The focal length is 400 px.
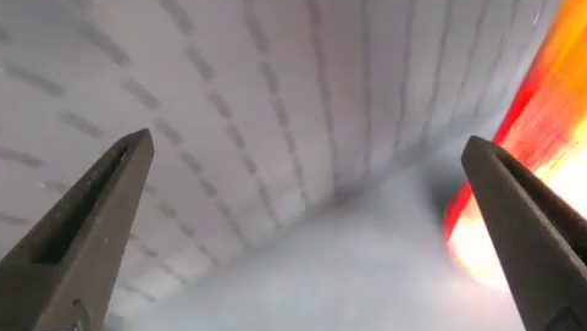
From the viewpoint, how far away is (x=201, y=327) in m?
0.26

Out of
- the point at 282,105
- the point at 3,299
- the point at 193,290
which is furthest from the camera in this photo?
the point at 193,290

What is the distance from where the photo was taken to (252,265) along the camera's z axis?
275 millimetres

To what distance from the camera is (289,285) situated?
266mm

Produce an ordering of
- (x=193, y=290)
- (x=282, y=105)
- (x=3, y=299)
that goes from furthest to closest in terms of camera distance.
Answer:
(x=193, y=290)
(x=282, y=105)
(x=3, y=299)

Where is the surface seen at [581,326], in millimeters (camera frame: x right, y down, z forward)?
(56, 31, 79)

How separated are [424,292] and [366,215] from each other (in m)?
0.06

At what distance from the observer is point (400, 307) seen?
25.2 cm

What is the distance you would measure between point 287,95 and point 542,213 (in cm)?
11.8

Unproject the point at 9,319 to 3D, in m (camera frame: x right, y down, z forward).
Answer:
(-0.048, 0.026, 0.064)

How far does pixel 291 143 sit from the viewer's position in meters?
0.22

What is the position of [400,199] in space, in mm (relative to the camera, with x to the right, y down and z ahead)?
(77, 25, 290)

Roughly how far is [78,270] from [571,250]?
4.00 inches

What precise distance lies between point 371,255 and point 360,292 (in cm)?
2.6

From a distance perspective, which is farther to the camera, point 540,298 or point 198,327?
point 198,327

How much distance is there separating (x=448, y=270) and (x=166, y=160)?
0.19 metres

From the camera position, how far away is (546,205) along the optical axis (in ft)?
0.32

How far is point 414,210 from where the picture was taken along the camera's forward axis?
0.28 meters

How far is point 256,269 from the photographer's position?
0.897 ft

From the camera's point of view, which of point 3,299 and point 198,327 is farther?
point 198,327

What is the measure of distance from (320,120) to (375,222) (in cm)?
10.3

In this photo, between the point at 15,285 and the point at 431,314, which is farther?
the point at 431,314

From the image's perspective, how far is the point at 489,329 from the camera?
243 millimetres
